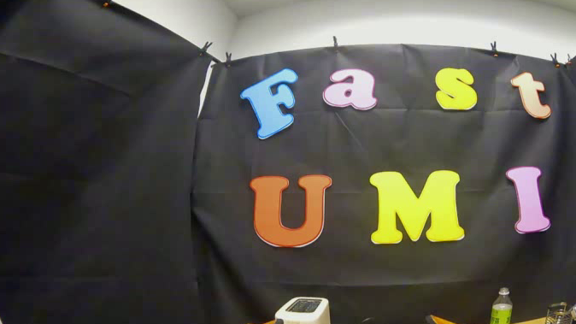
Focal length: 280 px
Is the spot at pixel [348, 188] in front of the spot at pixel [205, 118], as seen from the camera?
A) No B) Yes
B

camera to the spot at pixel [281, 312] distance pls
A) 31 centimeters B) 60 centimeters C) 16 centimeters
B

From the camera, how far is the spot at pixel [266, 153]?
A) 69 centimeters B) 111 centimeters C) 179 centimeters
B

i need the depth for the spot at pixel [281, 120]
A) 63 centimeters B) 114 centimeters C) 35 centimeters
B

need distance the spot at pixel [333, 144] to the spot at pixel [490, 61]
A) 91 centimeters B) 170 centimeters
A

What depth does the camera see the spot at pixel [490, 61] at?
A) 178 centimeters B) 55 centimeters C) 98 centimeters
C

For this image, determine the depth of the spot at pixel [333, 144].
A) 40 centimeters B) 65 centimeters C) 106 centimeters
C

